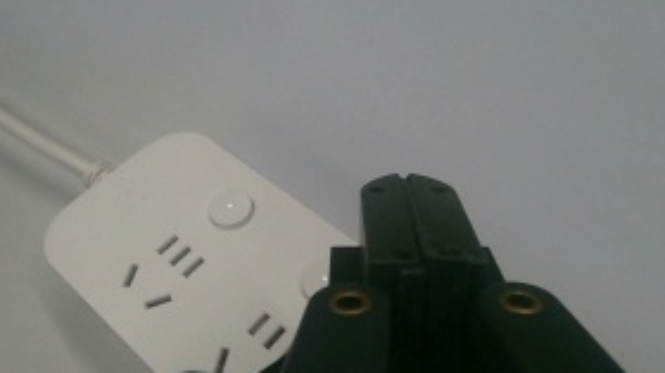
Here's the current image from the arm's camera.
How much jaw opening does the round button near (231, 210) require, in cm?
Approx. 1.5 centimeters.
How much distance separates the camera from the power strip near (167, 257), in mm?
Approx. 163 millimeters.
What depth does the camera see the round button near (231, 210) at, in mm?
Approx. 171 millimeters.
